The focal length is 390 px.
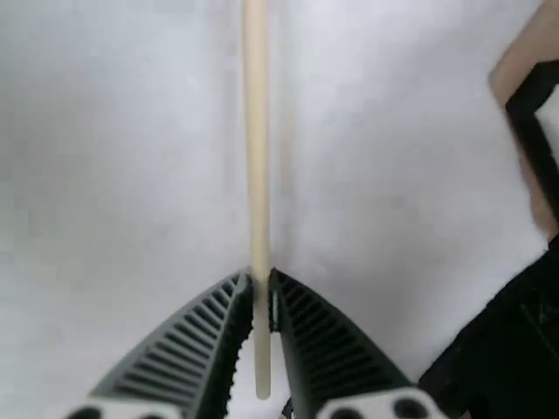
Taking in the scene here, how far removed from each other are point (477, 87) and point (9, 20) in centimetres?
12.7

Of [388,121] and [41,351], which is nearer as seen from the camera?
[388,121]

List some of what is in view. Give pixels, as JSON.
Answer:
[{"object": "chopstick", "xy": [258, 157]}]

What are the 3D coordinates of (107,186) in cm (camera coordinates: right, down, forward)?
(-5.7, -0.8, 13.2)

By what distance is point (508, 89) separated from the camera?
0.365ft

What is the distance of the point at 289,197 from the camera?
0.134 m

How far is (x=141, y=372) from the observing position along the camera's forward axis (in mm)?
86

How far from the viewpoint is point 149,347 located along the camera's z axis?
0.304 ft

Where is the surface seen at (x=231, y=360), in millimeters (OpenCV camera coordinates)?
(-12, 38, 100)

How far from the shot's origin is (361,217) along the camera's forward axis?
0.138 m

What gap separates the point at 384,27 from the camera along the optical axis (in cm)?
10.2

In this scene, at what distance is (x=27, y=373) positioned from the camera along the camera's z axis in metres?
0.191

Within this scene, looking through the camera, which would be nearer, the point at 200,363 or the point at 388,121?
the point at 200,363

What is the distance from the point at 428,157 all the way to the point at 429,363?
110 millimetres

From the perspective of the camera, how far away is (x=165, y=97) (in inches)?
4.50

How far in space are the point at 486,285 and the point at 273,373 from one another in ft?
0.334

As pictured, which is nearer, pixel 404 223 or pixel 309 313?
pixel 309 313

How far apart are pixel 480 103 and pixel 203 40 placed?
8.0 cm
